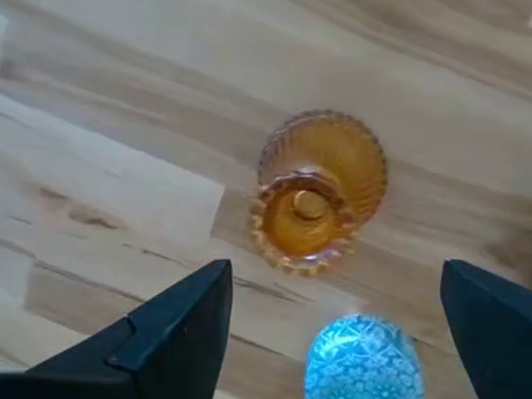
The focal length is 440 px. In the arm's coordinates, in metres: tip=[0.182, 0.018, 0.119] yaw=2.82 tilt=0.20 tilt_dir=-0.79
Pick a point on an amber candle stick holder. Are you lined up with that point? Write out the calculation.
Amber candle stick holder: pixel (324, 173)
Spot straight below the gripper: (355, 220)
Gap right in the picture ≈ -0.012 m
Gap up in the picture ≈ 0.016 m
Picture right, in the arm's axes = (cos(yaw), sin(yaw)) = (cos(2.82), sin(2.82)) = (-0.949, 0.316)
Picture up, in the arm's axes = (-sin(yaw), cos(yaw)) = (-0.316, -0.949)
Move = gap right × picture right + gap up × picture up = -0.012 × (-0.949, 0.316) + 0.016 × (-0.316, -0.949) = (0.006, -0.019) m
New position = tip + move = (0.182, 0.018) + (0.006, -0.019) = (0.188, -0.001) m
Length of the move = √(0.006² + (-0.019)²) = 0.01992 m
Lined up (within 0.02 m)? 0.01992 < 0.02, so yes
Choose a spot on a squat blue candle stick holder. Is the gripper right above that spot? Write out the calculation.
Squat blue candle stick holder: pixel (363, 376)
Spot straight below the gripper: (355, 220)
Gap right in the picture ≈ 0.003 m
Gap up in the picture ≈ -0.098 m
Picture right, in the arm's axes = (cos(yaw), sin(yaw)) = (cos(2.82), sin(2.82)) = (-0.949, 0.316)
Picture up, in the arm's axes = (-sin(yaw), cos(yaw)) = (-0.316, -0.949)
Move = gap right × picture right + gap up × picture up = 0.003 × (-0.949, 0.316) + (-0.098) × (-0.316, -0.949) = (0.028, 0.094) m
New position = tip + move = (0.182, 0.018) + (0.028, 0.094) = (0.210, 0.112) m
Length of the move = √(0.028² + 0.094²) = 0.098 m
Lined up (within 0.02 m)? 0.098 ≥ 0.02, so no
